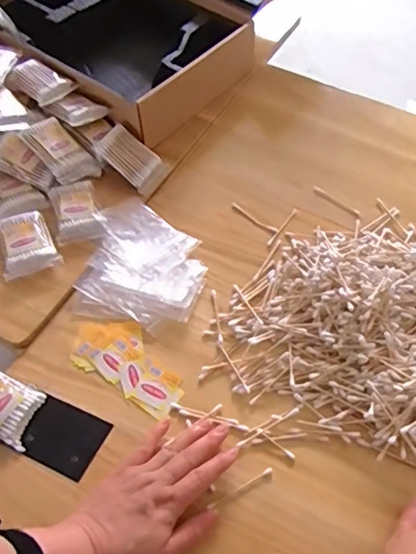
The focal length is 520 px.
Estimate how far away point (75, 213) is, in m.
0.64
